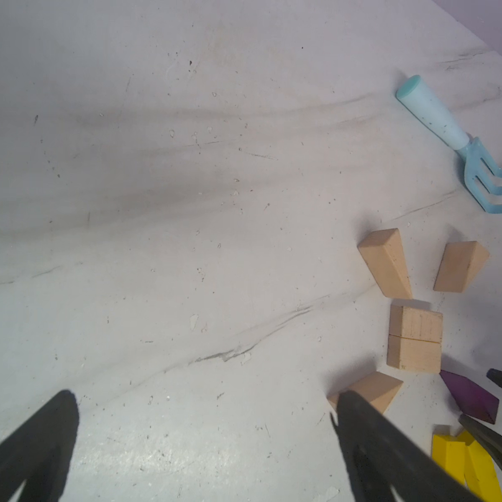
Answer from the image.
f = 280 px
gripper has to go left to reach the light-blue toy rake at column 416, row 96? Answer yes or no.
no
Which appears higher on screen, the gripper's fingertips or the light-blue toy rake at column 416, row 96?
the light-blue toy rake at column 416, row 96
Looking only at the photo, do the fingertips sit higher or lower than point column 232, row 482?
higher
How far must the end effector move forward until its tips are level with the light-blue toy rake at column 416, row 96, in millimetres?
279 millimetres
